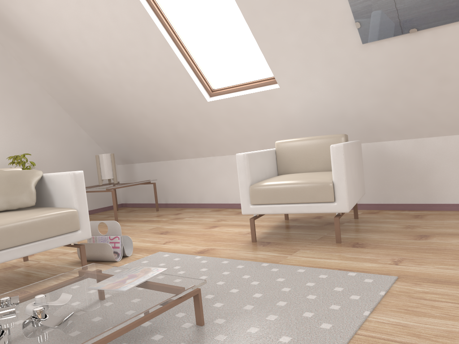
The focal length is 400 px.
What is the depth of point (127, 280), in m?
1.64
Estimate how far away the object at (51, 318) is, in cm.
125.8
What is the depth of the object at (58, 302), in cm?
140.6
